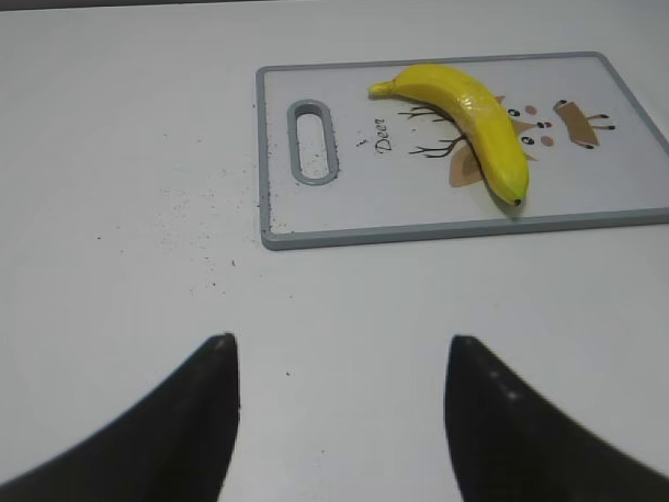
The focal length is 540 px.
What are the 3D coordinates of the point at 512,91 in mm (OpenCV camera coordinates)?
(172, -154, 518)

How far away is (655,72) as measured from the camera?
1.759 ft

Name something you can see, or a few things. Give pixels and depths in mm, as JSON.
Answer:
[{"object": "counter", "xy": [111, 150], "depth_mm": 484}]

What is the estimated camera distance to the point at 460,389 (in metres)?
0.11

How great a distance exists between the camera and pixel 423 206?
432mm

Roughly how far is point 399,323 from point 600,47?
0.40 metres

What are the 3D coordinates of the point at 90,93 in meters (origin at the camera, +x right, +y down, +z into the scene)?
(-0.243, -0.157, 0.535)

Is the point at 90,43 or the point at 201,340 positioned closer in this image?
the point at 201,340

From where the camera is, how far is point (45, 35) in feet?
1.97

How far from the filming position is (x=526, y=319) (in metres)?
0.37

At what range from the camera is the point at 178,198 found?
44.8cm

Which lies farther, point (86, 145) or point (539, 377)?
point (86, 145)

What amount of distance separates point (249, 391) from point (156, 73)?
36.7 centimetres

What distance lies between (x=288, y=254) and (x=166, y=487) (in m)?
0.34

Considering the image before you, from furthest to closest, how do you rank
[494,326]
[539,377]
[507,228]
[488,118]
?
[488,118], [507,228], [494,326], [539,377]

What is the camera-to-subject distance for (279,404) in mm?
340

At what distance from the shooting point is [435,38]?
582mm

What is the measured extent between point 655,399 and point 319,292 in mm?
224
